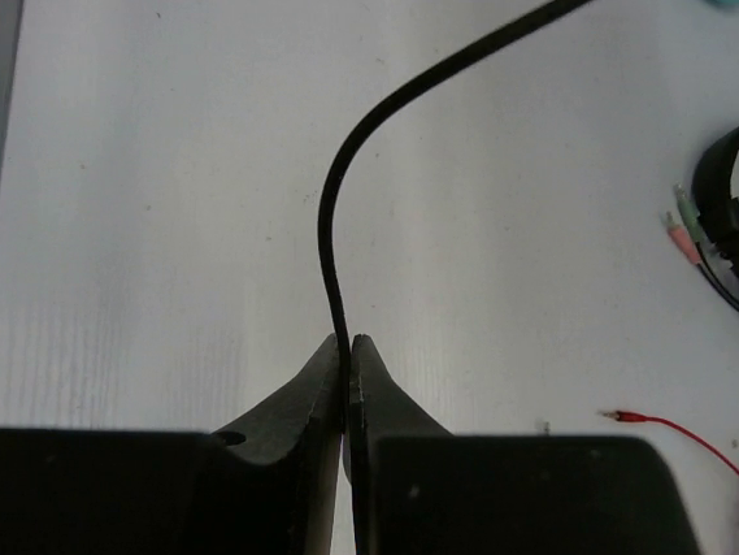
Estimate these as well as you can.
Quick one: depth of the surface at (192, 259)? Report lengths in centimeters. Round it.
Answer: Roughly 28 cm from the viewpoint.
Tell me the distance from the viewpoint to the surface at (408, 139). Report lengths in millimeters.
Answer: Close to 341 mm.
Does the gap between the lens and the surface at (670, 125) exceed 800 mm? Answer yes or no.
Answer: no
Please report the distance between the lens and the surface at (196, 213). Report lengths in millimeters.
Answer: Around 285 mm.
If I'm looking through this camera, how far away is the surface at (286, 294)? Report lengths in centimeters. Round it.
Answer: Roughly 29 cm from the viewpoint.
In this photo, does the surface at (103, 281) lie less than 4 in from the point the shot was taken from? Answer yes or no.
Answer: no
